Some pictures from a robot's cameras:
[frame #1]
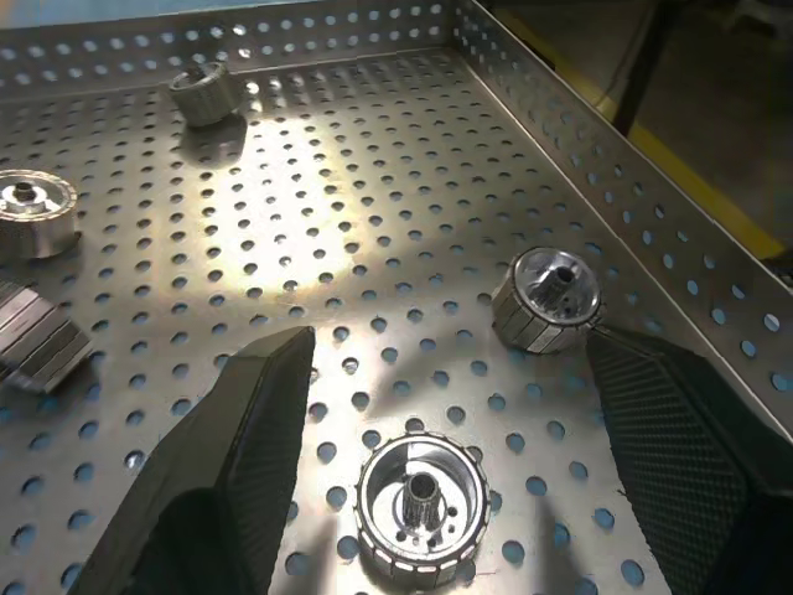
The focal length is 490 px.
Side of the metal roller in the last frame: right.
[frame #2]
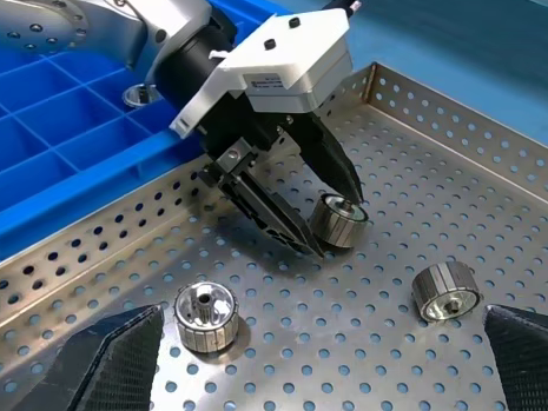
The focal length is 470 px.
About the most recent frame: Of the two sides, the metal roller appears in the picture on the right.
